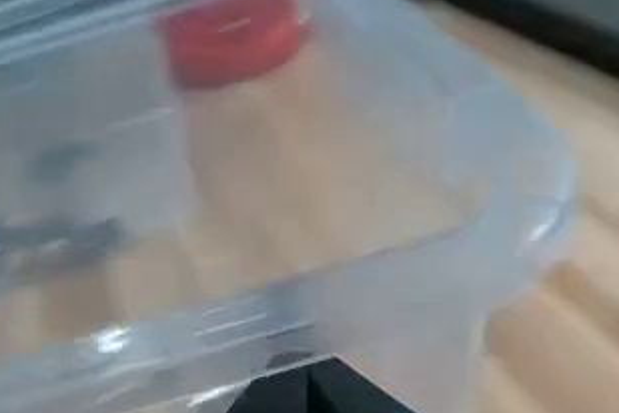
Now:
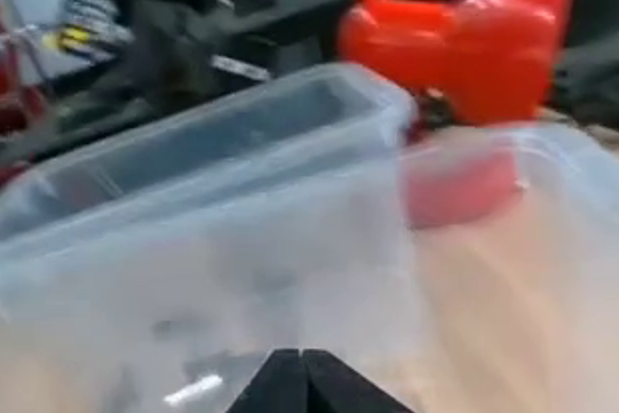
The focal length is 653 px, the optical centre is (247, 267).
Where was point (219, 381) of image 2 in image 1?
out of view
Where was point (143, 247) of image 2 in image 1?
out of view
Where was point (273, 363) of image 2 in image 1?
on the gripper
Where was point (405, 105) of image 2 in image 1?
out of view
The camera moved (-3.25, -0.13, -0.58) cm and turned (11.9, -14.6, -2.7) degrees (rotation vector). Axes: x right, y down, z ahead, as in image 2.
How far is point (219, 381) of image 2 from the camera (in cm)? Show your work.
In image 1: out of view, so can't triangulate
Depth ≈ 42.5 cm
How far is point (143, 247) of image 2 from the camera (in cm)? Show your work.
In image 1: out of view, so can't triangulate
Depth ≈ 34.4 cm
